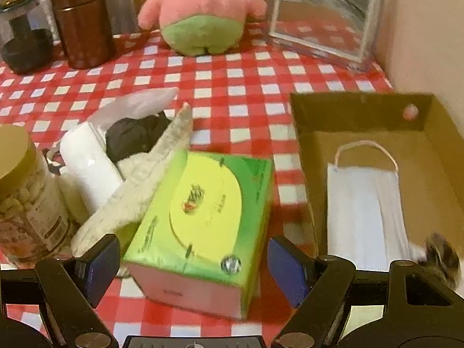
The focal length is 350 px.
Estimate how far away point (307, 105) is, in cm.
42.3
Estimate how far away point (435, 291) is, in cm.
7.1
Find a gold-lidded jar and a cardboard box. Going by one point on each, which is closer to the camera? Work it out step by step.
Gold-lidded jar: at (5, 183), depth ≈ 27.6 cm
Cardboard box: at (193, 254), depth ≈ 25.1 cm
Depths: 25.1 < 27.6
Answer: cardboard box
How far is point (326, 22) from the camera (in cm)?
55.3
